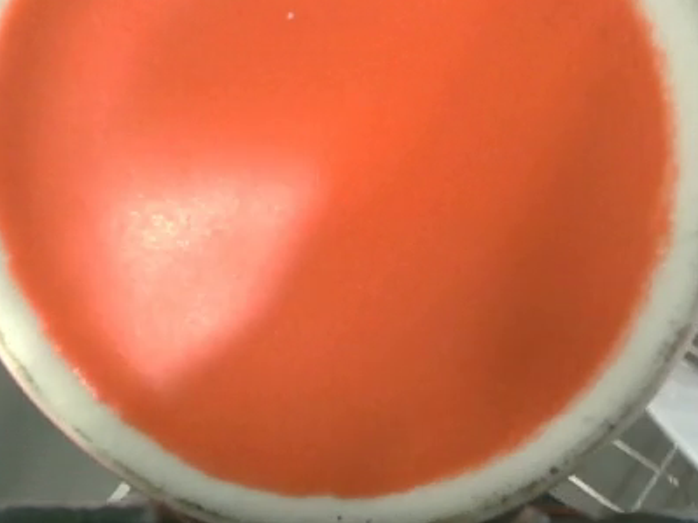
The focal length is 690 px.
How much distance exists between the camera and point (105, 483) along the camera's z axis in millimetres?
473

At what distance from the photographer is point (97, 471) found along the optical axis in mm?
478

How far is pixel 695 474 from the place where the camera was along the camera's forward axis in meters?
0.379

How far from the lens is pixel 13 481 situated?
0.493m

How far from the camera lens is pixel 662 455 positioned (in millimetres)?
386

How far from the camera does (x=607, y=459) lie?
393 mm

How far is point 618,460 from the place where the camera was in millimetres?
391

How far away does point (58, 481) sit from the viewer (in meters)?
0.483
